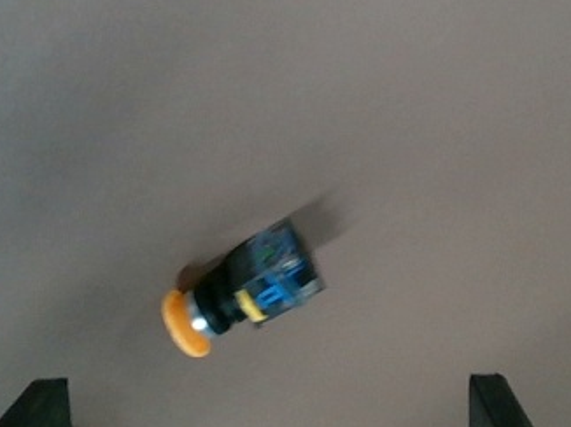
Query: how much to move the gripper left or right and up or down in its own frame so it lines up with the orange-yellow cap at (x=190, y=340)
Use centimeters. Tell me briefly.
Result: Move the gripper 5.3 centimetres left and 6.4 centimetres down.
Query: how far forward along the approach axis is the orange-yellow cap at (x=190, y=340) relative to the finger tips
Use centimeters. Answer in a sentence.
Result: Projected onto the approach axis, the distance from the fingertips to the orange-yellow cap at (x=190, y=340) comes to 18.1 centimetres.
